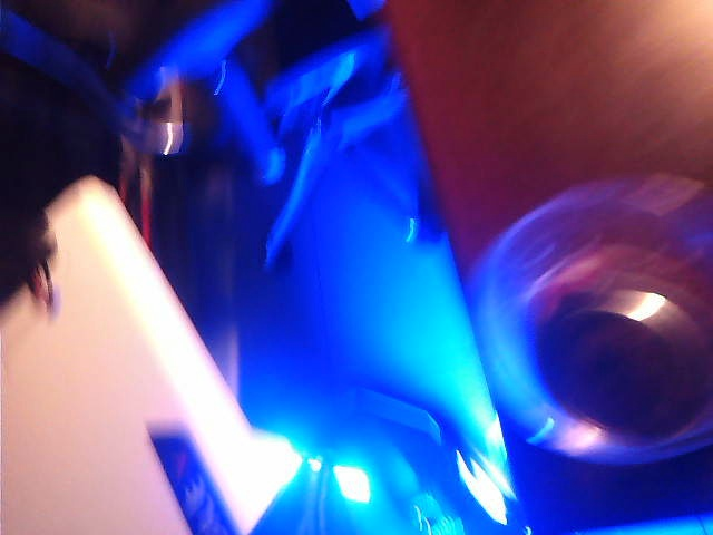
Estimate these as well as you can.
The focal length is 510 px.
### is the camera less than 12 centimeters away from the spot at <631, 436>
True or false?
false

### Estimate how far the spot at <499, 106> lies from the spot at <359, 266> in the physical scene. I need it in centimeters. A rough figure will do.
58 centimeters

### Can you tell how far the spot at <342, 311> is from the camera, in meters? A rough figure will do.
0.85 meters

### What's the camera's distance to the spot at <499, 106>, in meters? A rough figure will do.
0.29 meters

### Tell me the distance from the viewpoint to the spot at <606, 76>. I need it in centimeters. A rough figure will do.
27 centimeters

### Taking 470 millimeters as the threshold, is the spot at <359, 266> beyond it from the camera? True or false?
true

